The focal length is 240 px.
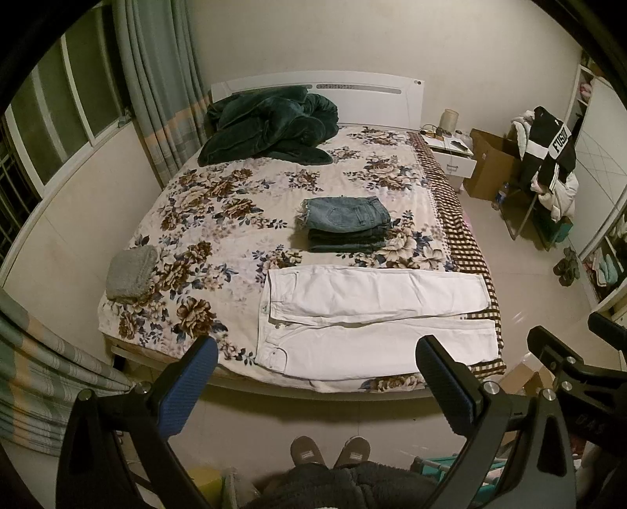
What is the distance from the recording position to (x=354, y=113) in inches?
73.26

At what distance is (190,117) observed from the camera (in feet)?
5.392

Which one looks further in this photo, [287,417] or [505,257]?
[505,257]

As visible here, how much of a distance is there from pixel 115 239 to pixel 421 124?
275.4 centimetres

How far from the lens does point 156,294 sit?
0.898m

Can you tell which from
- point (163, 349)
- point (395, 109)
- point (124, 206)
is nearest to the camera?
point (163, 349)

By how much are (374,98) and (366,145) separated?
0.632 m

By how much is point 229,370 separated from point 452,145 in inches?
92.75

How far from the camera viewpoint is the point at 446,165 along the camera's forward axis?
179.4 cm

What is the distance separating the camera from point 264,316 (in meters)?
0.863

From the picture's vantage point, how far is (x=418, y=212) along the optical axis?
3.748 feet

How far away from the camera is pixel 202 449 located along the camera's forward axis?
2.994ft

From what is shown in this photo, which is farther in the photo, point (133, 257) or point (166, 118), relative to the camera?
point (166, 118)

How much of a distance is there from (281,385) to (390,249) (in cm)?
69.7

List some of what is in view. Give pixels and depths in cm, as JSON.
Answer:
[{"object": "bed", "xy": [220, 219], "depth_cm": 115.0}, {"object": "folded grey cloth", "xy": [129, 274], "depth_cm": 87.6}, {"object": "dark green blanket", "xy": [270, 125], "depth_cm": 136.2}]

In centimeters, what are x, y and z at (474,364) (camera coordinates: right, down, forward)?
(59.9, 36.8, 72.7)

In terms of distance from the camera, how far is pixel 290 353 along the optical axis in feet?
2.588

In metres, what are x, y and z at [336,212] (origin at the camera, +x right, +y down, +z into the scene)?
(0.079, -0.230, 0.980)
